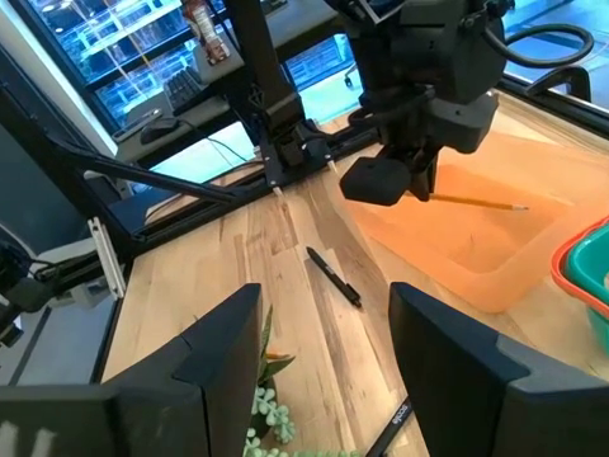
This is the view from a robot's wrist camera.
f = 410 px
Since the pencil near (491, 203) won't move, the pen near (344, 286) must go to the right in the image to meet it.
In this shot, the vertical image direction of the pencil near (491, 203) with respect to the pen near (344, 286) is up.
